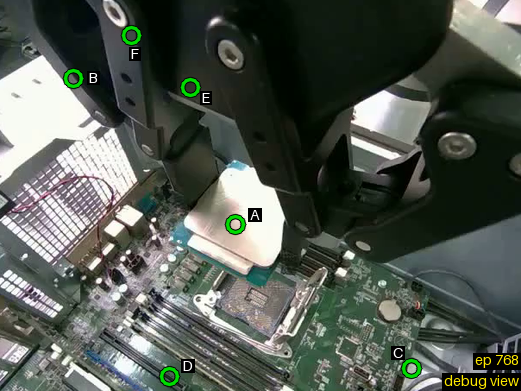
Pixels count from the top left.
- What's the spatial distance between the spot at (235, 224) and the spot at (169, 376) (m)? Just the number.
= 0.203
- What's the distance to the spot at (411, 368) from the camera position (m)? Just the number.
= 0.300
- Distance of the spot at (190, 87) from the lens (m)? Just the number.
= 0.086
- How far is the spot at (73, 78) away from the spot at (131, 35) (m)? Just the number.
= 0.039
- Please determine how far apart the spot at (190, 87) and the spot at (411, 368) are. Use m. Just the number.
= 0.321
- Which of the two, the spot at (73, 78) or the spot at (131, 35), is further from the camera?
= spot at (73, 78)
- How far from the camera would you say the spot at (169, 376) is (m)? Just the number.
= 0.280
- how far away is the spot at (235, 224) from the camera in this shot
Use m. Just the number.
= 0.145
